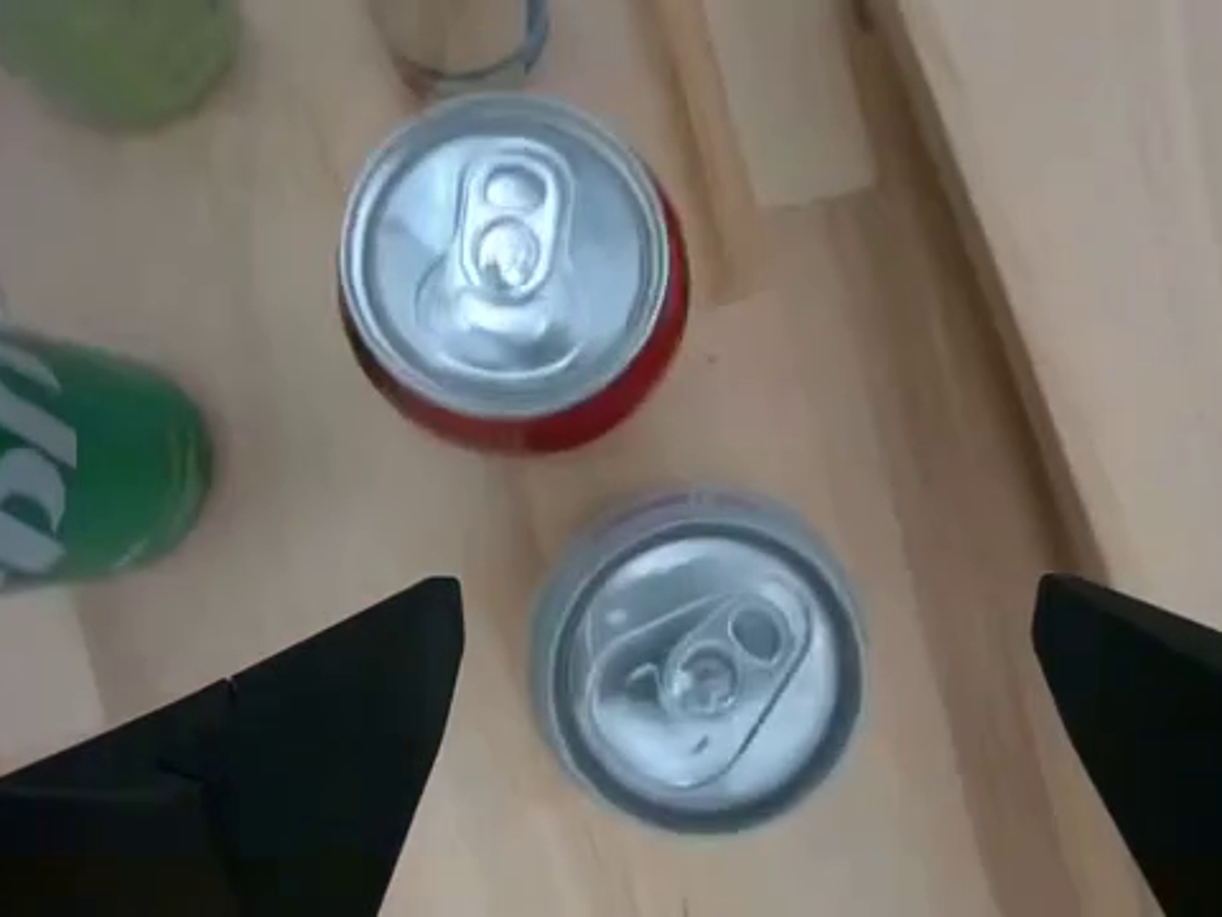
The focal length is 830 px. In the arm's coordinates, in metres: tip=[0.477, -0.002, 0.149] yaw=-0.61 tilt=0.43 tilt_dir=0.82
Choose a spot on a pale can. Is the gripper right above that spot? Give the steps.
Pale can: at (698, 655)
Going straight down, the gripper lands at: (728, 583)
Error right in the picture ≈ -0.006 m
Error up in the picture ≈ -0.013 m
Picture right, in the arm's axes = (cos(yaw), sin(yaw)) = (cos(-0.61), sin(-0.61)) = (0.820, -0.573)
Picture up, in the arm's axes = (-sin(yaw), cos(yaw)) = (0.573, 0.820)
Move = error right · picture right + error up · picture up = -0.006 · (0.820, -0.573) + (-0.013) · (0.573, 0.820) = (-0.012, -0.007) m
Target = tip + move = (0.477, -0.002) + (-0.012, -0.007) = (0.465, -0.009) m
Length of the move = √((-0.012)² + (-0.007)²) = 0.014 m
Lined up (within 0.02 m)? 0.014 < 0.02, so yes
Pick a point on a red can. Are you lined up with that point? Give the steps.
Red can: at (512, 268)
Going straight down, the gripper lands at: (728, 583)
Error right in the picture ≈ -0.037 m
Error up in the picture ≈ 0.051 m
Picture right, in the arm's axes = (cos(yaw), sin(yaw)) = (cos(-0.61), sin(-0.61)) = (0.820, -0.573)
Picture up, in the arm's axes = (-sin(yaw), cos(yaw)) = (0.573, 0.820)
Move = error right · picture right + error up · picture up = -0.037 · (0.820, -0.573) + 0.051 · (0.573, 0.820) = (-0.001, 0.063) m
Target = tip + move = (0.477, -0.002) + (-0.001, 0.063) = (0.476, 0.061) m
Length of the move = √((-0.001)² + 0.063²) = 0.063 m
Lined up (within 0.02 m)? 0.063 ≥ 0.02, so no
